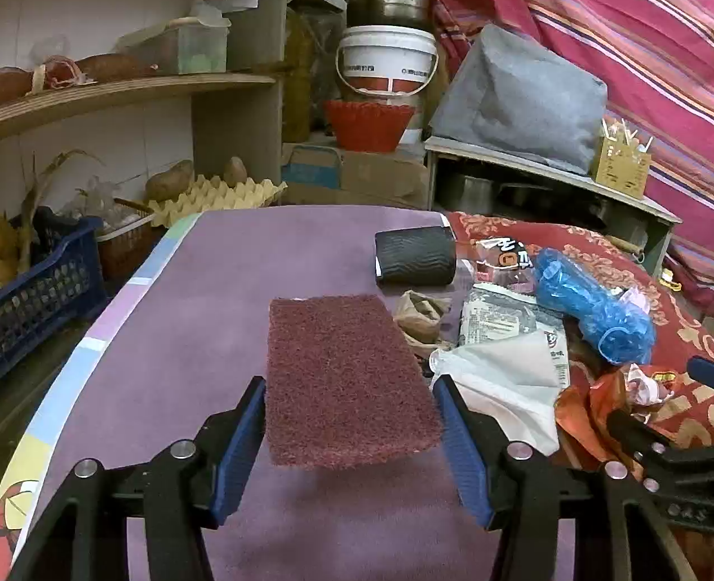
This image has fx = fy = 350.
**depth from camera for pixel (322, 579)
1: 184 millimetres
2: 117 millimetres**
2

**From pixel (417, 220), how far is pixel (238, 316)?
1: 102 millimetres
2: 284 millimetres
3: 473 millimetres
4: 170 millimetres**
2

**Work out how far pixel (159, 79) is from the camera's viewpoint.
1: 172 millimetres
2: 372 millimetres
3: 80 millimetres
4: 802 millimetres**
2

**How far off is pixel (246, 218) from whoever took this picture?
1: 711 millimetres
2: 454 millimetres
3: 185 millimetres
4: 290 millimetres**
2

